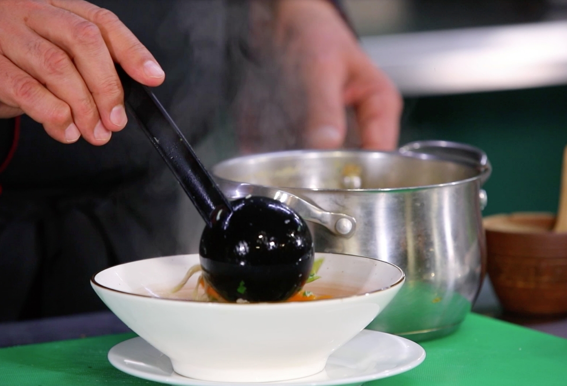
Q: What distance is the ladle handle at (173, 148) from the camera at? (Unit: centimetres) Format: JSON
A: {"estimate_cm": 73.2}
Q: the stainless steel pot further from lens than the pot rim
Format: JSON
A: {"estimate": false}
Q: Which is closer: pixel (131, 4), the pot handle at (298, 205)? Format: JSON
A: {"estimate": "pot handle at (298, 205)"}
Q: Let me check the distance from the pot handle at (298, 205) to the ladle handle at (173, 148). (Unit: centimetres) Format: JSON
A: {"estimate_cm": 9.9}
